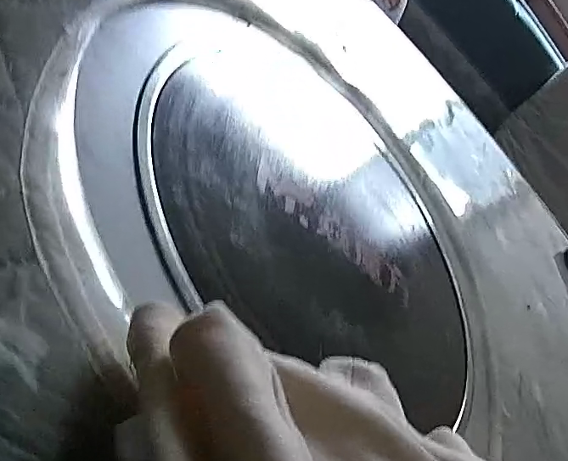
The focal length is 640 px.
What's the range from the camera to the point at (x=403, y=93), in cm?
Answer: 49.7
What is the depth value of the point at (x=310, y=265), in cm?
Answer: 28.4
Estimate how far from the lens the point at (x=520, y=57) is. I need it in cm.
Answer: 192.5
